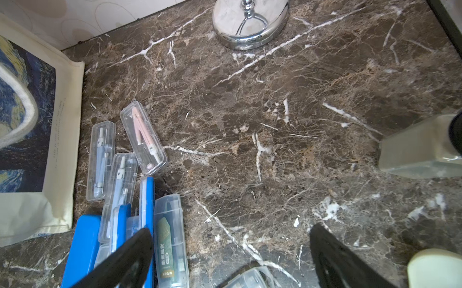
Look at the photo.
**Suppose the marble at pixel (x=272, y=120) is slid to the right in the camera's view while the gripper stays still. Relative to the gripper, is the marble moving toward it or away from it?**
away from it

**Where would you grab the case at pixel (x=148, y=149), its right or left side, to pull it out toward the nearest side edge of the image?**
left

